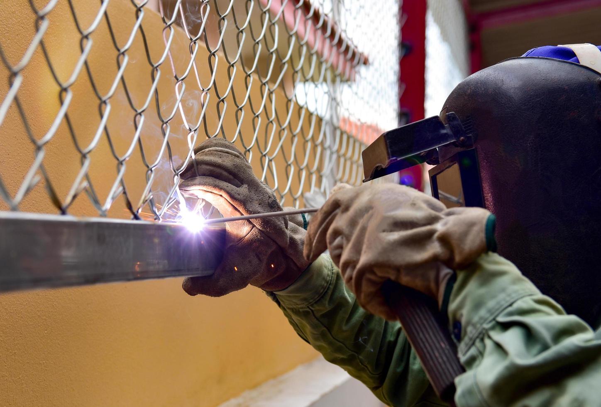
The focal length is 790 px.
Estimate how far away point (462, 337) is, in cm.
76.6
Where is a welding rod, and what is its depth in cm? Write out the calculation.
Position in the image: (261, 215)
Edge pixels: (203, 222), (318, 209)
Size in pixels = sqrt((318 - 203)^2 + (222 - 209)^2) = 116 px
Real size ≈ 12.8 cm
Distance = focal length * real size / size in pixels = 790 * 12.8 / 116 = 87.2 cm
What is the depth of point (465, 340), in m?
0.758
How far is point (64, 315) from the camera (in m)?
1.003
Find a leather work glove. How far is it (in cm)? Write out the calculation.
Position in the image: (396, 240)
Edge pixels: (306, 238), (493, 240)
Size in pixels = sqrt((493 - 306)^2 + (240 - 238)^2) = 187 px
Real size ≈ 18.8 cm
Distance = focal length * real size / size in pixels = 790 * 18.8 / 187 = 79.4 cm
